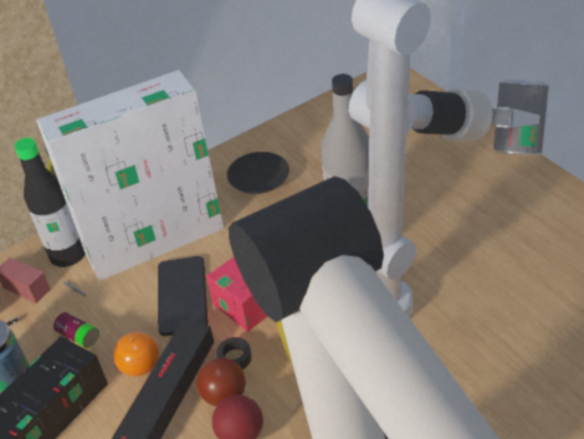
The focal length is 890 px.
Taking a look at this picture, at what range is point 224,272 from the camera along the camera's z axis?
4.361 feet

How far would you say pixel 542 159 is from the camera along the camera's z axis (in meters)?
1.549

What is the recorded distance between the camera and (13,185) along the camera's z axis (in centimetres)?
256.0

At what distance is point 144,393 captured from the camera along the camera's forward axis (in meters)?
1.219

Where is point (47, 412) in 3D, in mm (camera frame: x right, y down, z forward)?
(-321, 254, 1192)

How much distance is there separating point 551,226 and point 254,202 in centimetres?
50.0

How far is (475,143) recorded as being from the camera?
1.597 metres

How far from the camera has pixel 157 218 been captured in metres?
1.413

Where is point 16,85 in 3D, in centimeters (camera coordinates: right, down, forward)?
(-72.0, -35.1, 239.9)

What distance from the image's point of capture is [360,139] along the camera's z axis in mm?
1305

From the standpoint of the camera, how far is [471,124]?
4.022ft

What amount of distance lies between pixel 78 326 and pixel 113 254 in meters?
0.140

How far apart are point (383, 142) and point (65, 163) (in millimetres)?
465

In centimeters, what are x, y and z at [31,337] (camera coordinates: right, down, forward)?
(-39.0, 17.8, 136.2)

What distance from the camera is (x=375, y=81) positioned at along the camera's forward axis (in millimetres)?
1045

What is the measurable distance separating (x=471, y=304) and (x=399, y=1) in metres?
0.530
